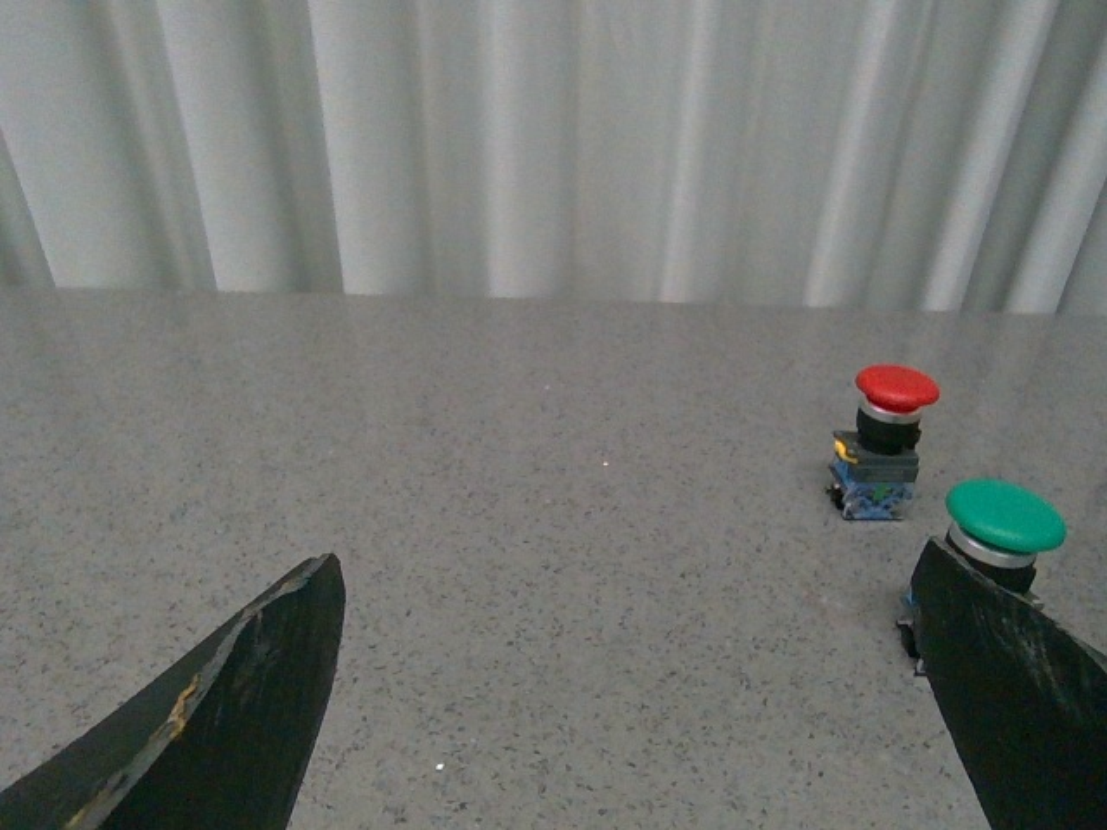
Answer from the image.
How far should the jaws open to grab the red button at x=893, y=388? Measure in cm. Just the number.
3.6
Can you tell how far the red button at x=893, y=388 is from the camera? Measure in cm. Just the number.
33.2
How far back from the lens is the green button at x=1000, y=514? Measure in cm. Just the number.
24.7
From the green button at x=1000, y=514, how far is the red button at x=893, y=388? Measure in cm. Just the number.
9.9
